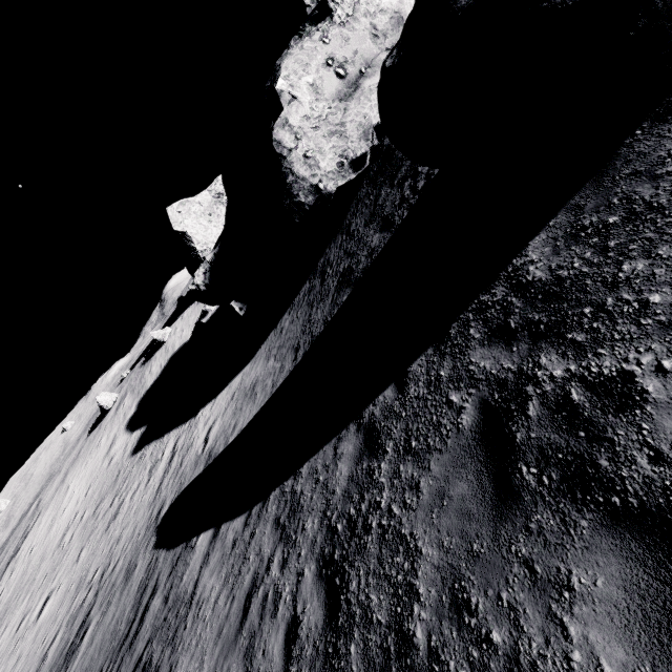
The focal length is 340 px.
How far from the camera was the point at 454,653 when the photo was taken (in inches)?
110

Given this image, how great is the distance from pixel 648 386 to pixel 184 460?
1930 cm

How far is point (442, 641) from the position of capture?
9.62 ft

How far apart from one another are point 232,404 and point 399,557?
14.2m

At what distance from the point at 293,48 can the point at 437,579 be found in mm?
18900

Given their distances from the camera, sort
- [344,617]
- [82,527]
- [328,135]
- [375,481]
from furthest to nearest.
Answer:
[82,527] > [328,135] > [375,481] > [344,617]

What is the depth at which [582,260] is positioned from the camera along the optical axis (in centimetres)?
373

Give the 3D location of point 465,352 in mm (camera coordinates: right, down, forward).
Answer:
(1821, 229, 4719)

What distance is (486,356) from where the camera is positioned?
4.31 m

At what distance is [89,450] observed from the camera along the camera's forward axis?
3212 cm

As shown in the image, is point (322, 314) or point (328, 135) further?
point (328, 135)

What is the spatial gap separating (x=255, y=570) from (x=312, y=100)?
1643 centimetres

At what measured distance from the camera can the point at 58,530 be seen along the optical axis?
86.3ft

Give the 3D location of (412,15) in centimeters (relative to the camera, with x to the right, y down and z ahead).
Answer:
(138, -580, 607)

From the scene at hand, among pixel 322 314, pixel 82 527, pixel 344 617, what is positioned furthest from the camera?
pixel 82 527

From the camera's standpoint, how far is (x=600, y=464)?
260 cm

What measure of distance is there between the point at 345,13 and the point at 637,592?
19.3 metres

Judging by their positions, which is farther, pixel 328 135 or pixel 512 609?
pixel 328 135

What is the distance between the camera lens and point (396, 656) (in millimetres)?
3246

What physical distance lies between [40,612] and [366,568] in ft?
87.3

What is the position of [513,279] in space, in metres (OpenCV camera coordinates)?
(2.41, -0.76, 4.56)

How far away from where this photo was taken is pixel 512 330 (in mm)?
4137

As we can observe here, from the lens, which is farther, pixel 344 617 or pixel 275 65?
pixel 275 65
